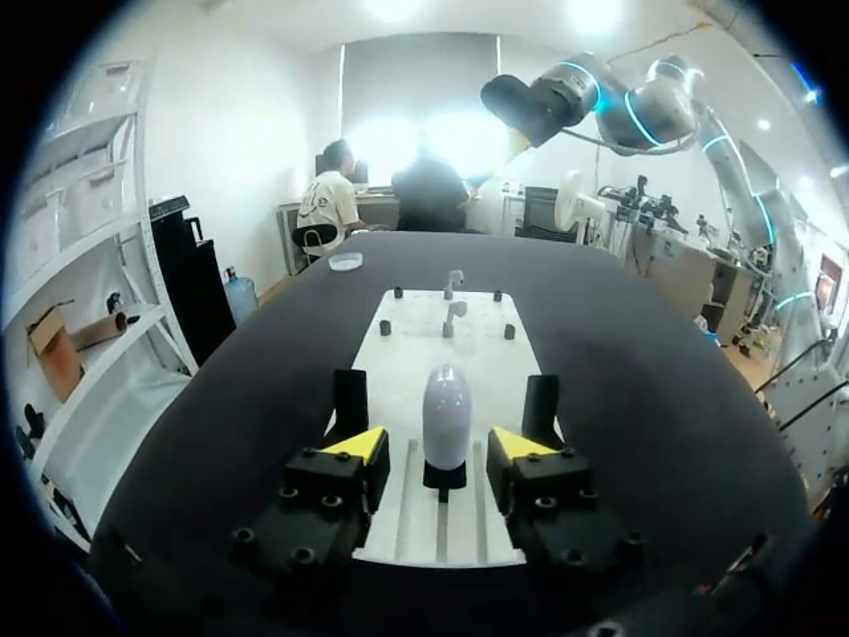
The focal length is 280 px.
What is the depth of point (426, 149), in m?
1.538
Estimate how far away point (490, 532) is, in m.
0.112
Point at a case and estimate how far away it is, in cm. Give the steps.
Pixel: (447, 414)
Edges: (422, 432), (470, 432)
Apparent size = 470 - 422 = 48 px
Actual size ≈ 2.2 cm
Distance = focal length * actual size / apparent size = 280 * 2.2 / 48 = 12.8 cm
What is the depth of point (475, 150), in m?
2.259
